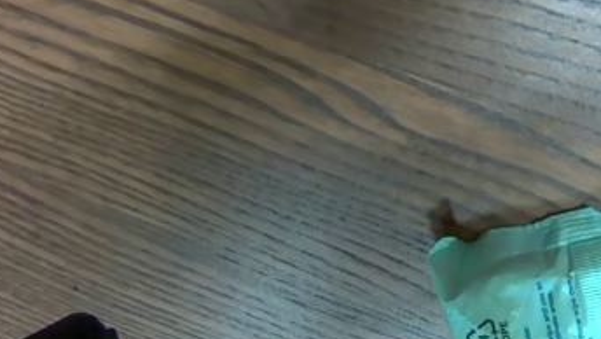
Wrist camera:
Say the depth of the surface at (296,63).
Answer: 0.160 metres
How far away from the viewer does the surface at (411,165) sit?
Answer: 0.161 metres
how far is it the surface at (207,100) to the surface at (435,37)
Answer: 0.068 metres
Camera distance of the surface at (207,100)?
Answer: 0.170 metres
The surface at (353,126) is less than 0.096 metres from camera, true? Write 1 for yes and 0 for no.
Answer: 0
